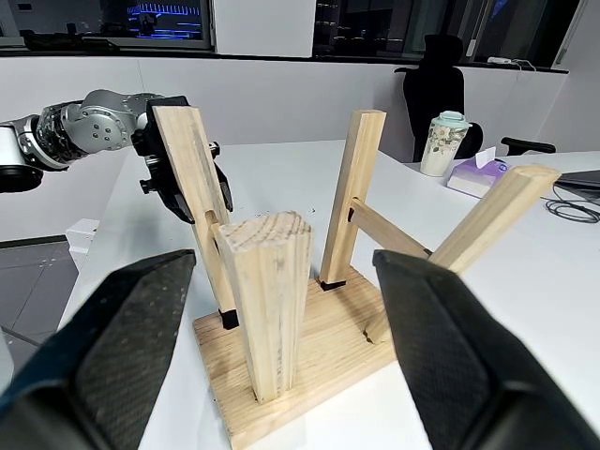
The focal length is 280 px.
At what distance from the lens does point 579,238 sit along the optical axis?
525 mm

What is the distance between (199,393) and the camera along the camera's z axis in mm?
266

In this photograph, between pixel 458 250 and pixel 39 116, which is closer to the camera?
pixel 458 250

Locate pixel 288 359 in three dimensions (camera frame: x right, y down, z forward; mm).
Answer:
(-6, 89, 214)

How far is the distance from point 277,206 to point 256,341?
1.359ft

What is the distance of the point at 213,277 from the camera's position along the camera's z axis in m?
0.277

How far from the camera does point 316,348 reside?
0.923 ft

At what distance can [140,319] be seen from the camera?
0.067m

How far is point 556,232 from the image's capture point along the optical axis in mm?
538

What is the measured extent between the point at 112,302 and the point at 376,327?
25.9 centimetres

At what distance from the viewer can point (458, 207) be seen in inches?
24.13

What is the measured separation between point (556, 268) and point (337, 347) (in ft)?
1.348

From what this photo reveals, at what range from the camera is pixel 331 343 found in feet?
0.938

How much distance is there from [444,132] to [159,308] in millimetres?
776

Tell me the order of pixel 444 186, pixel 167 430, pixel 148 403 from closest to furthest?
pixel 148 403 < pixel 167 430 < pixel 444 186

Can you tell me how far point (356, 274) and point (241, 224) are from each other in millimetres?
241

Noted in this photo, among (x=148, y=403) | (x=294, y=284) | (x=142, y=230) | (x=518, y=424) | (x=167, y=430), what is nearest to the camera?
(x=518, y=424)

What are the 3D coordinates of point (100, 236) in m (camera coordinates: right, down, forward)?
(-0.319, -0.007, 0.468)

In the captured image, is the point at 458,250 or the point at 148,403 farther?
the point at 458,250

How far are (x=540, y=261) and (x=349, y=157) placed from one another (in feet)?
1.371

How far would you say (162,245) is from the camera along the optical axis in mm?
456

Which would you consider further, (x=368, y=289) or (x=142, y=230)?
(x=142, y=230)

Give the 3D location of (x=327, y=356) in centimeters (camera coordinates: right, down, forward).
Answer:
(3.1, 11.2, 27.4)
